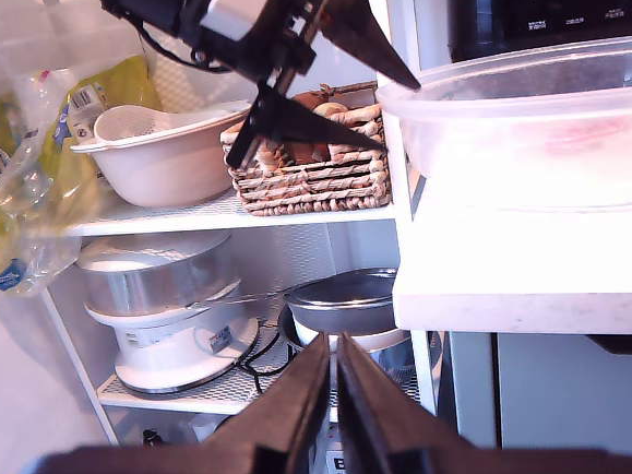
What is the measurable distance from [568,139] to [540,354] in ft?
0.316

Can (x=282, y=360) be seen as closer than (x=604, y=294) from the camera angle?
No

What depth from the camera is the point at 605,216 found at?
0.239 m

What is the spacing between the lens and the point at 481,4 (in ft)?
1.615

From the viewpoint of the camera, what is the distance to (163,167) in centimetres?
67.2

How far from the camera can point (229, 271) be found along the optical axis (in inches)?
35.36

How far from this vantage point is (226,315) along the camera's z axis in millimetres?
894

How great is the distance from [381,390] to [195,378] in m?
0.821

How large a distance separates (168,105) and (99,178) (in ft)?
0.811

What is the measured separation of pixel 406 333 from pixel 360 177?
270 millimetres

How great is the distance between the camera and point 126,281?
2.659 ft

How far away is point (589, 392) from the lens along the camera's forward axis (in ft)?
0.707

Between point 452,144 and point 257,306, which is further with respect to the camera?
point 257,306

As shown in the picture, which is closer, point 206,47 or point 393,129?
point 206,47

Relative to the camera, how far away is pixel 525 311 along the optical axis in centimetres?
19.4

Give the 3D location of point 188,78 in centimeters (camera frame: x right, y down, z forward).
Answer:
(-24.9, -31.1, 98.1)

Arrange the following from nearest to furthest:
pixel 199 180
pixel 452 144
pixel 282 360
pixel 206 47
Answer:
pixel 452 144 → pixel 206 47 → pixel 199 180 → pixel 282 360

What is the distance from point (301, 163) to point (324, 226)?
36.5cm

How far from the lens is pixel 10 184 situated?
735 mm

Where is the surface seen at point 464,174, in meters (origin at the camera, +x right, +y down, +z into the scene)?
(0.080, -0.034, 0.265)

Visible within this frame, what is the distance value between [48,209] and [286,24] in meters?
0.601

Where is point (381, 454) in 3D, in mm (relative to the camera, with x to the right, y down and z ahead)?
(10, 33, 76)

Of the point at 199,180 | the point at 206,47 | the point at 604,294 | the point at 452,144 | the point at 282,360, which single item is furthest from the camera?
the point at 282,360
